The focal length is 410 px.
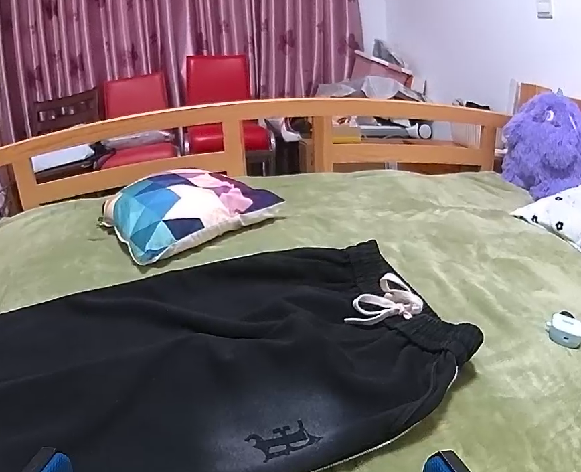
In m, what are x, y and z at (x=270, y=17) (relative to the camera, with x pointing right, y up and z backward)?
(-0.086, 1.359, -2.291)

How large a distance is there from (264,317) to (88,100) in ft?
7.013

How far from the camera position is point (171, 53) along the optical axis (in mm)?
2184

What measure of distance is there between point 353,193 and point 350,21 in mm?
1857

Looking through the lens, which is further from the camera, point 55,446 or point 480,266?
point 480,266

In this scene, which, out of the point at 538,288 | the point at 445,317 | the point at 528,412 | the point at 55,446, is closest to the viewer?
the point at 55,446

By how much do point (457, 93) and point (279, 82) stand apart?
3.512 feet

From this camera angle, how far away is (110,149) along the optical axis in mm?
1878

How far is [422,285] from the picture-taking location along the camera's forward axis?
2.174 feet

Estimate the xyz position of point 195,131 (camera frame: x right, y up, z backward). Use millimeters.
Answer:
(-456, 535, -1987)

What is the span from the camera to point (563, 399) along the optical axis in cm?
40.1

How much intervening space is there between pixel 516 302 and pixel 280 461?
0.496 m

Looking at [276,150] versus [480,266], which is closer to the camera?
[480,266]

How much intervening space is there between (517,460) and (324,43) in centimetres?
257.0

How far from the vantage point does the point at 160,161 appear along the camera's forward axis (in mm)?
1174

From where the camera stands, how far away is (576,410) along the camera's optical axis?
382 millimetres

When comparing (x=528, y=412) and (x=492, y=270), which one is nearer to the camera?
(x=528, y=412)

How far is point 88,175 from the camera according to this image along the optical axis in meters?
1.120

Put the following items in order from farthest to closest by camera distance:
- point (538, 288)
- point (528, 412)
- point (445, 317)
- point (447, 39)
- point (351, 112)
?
point (447, 39)
point (351, 112)
point (538, 288)
point (445, 317)
point (528, 412)

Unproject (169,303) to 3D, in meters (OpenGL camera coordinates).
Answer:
(-0.177, -0.096, -0.581)

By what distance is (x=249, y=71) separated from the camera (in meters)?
2.260

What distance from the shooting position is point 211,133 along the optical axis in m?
1.930

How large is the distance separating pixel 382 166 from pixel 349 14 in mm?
1617
